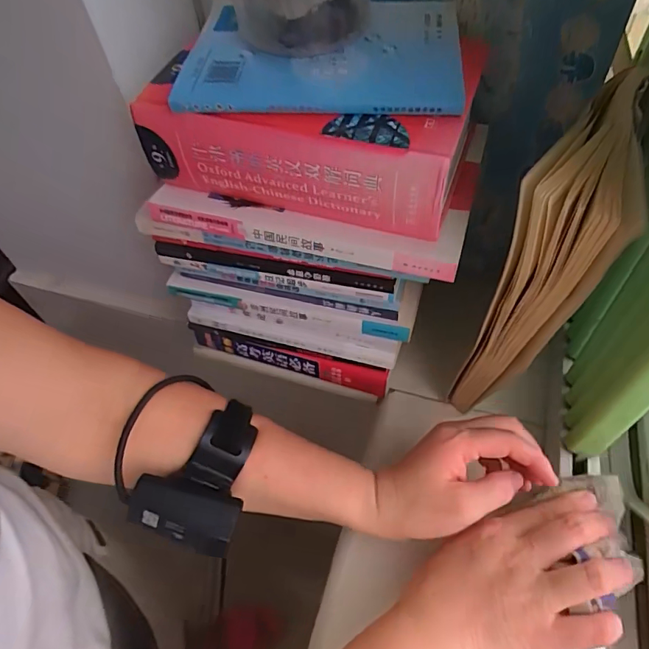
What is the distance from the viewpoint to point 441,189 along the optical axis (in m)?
0.267

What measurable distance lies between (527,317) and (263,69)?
244 mm

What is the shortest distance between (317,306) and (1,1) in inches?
12.90

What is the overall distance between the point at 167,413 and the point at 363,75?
26.0 centimetres

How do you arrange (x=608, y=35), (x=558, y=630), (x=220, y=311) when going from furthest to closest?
(x=220, y=311) → (x=608, y=35) → (x=558, y=630)

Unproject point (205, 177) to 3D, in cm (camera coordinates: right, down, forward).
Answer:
(-8.4, -10.4, 33.0)

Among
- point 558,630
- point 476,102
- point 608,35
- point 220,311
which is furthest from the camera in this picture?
point 220,311

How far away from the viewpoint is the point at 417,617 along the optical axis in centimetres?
28.7

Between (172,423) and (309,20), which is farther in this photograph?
(172,423)

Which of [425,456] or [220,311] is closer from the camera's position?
[425,456]

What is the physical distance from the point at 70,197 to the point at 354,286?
345 mm

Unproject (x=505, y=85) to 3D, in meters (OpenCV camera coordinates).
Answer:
(0.145, -0.191, 0.364)

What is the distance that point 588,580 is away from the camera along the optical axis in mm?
273

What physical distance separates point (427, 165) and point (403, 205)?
3.5 centimetres

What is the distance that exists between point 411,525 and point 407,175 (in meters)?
0.234

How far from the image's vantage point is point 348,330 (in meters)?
0.413

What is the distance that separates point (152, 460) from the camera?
31.4 centimetres

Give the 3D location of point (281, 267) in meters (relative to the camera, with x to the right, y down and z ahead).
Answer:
(-0.035, -0.046, 0.374)

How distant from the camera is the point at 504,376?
363 millimetres

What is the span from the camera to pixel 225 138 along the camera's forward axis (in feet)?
0.972

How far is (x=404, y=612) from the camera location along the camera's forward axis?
0.291 metres

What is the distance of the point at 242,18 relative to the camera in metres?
0.304

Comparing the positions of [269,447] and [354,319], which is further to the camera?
[354,319]
